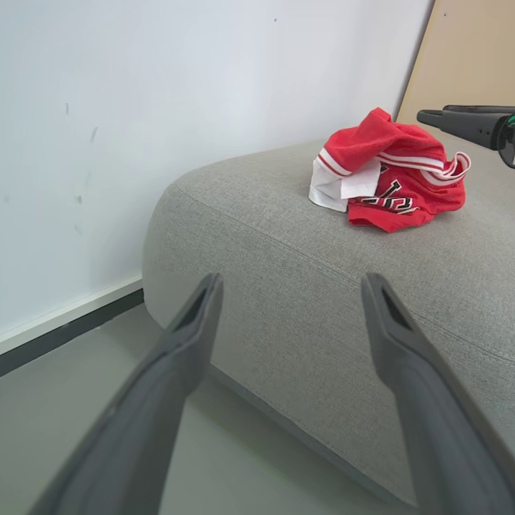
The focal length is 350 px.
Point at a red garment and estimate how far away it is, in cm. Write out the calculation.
Location: (393, 172)
Opposite edges: (326, 142), (449, 212)
Size in pixels = sqrt((449 - 326)**2 + (212 - 142)**2) = 142 px
True size ~ 18.3 cm
Distance from the camera = focal length * true size / size in pixels = 350 * 18.3 / 142 = 45.1 cm
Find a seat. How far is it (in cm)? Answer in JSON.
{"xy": [332, 287], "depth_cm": 37.6}
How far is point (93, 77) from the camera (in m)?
0.442
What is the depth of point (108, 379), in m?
0.553
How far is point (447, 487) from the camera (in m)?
0.068
